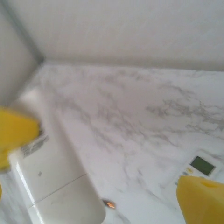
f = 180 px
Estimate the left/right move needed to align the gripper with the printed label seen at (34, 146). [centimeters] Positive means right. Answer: -4.6
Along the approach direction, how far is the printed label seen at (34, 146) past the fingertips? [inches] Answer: 2.2
